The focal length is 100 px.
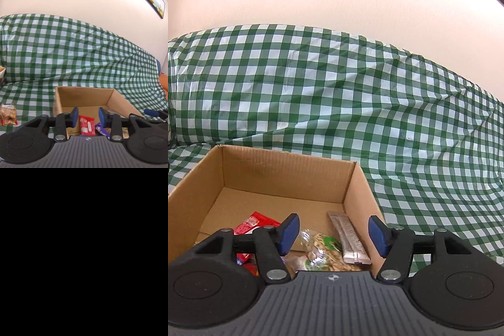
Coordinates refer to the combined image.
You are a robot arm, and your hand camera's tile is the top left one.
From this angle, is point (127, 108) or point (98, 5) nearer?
point (127, 108)

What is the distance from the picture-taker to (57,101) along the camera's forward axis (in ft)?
0.903

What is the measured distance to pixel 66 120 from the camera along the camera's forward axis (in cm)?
9.5

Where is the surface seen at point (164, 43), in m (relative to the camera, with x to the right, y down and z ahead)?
(1.522, -0.790, 1.230)

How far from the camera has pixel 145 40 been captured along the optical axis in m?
0.982

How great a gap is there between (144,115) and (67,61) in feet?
2.009

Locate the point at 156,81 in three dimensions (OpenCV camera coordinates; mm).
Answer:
(971, -36, 1015)

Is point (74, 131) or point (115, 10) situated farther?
point (115, 10)

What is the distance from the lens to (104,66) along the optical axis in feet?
2.164

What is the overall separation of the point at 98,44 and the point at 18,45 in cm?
50.6

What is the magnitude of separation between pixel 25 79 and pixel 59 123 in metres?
0.511

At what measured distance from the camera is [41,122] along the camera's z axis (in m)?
0.077

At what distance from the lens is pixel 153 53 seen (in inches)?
46.44

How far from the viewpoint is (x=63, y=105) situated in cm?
39.9

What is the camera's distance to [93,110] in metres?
0.432

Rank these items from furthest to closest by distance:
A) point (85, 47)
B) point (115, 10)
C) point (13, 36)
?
point (115, 10) > point (85, 47) > point (13, 36)

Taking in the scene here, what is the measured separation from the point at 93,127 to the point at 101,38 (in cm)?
57.9
